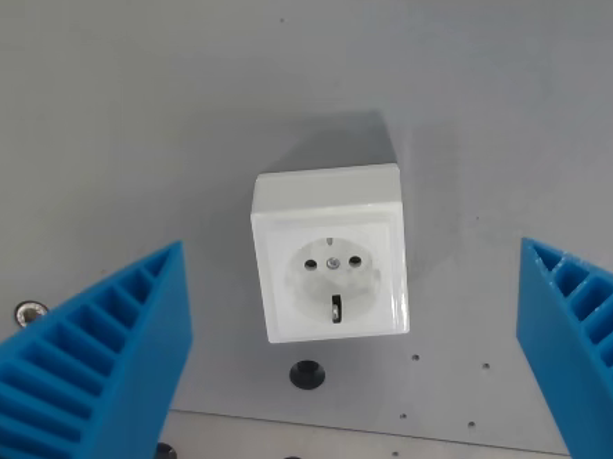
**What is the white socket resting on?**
A grey surface

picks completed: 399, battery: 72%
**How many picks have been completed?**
399 picks

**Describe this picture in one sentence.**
A white power socket in a box-shaped housing sits on a grey surface, between two blue ribbed gripper fingers.

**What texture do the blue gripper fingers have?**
They have a row of ribs with open slots between them.

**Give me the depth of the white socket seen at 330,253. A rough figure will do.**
36 centimetres

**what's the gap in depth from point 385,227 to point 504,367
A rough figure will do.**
8 centimetres

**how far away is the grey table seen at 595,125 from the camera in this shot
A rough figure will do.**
36 centimetres

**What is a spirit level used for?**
It is used to check whether a surface is level or upright.

